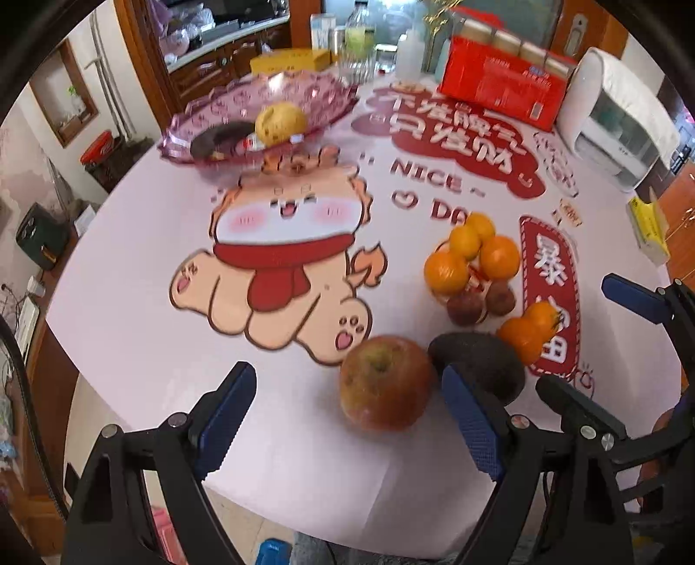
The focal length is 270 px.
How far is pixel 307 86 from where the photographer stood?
329mm

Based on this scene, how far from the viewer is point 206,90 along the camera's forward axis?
1003mm

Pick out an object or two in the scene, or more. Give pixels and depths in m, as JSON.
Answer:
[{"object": "desk", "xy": [130, 330], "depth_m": 0.216}, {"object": "blackened banana", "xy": [216, 137], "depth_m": 0.287}]

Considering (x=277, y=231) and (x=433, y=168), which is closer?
(x=277, y=231)

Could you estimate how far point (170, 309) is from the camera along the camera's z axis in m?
0.227

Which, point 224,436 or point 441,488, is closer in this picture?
point 224,436

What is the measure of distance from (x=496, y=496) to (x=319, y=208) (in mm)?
279

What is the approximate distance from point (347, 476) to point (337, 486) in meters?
0.012

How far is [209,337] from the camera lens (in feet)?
0.712

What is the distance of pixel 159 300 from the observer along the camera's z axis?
23.1 centimetres

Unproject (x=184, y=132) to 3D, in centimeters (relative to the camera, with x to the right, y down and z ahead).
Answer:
(-23.5, -23.8, 28.5)

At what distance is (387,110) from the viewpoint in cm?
37.4

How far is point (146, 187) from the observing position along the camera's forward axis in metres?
0.307

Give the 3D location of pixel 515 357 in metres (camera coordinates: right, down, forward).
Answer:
(0.126, 0.046, 0.166)

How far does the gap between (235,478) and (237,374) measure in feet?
0.474

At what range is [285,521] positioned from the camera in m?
0.153

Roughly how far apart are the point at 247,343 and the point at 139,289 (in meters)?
0.157

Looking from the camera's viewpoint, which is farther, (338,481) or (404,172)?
(404,172)
